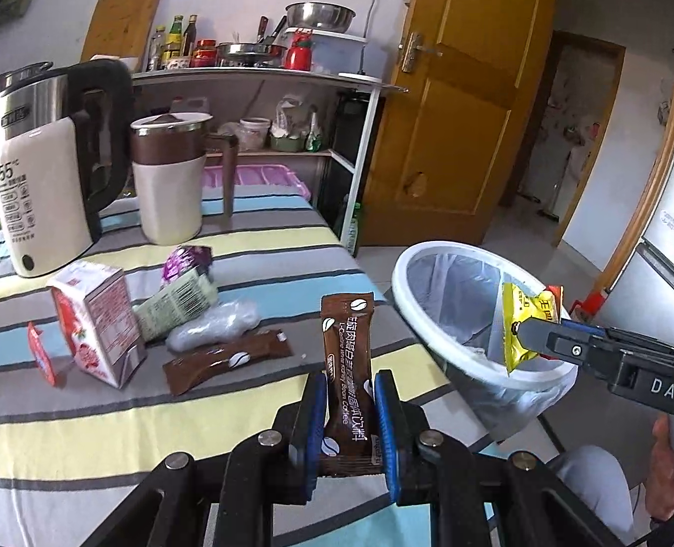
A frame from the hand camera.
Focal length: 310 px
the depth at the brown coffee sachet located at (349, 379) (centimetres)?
11.1 cm.

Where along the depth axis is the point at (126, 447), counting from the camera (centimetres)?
13.0 cm.

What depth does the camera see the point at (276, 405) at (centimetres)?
18.1 cm.

